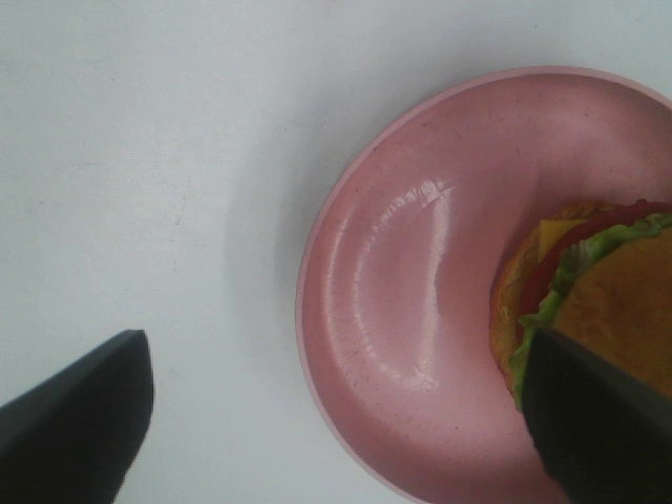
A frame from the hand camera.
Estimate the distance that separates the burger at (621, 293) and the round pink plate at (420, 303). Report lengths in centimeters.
About 9.5 cm.

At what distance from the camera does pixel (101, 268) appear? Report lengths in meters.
About 0.242 m.

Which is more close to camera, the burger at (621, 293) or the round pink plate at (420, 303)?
The burger.

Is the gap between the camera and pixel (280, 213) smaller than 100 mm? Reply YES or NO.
NO.

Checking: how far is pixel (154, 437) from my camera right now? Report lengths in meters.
About 0.255 m.

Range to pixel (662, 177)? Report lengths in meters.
About 0.246 m.

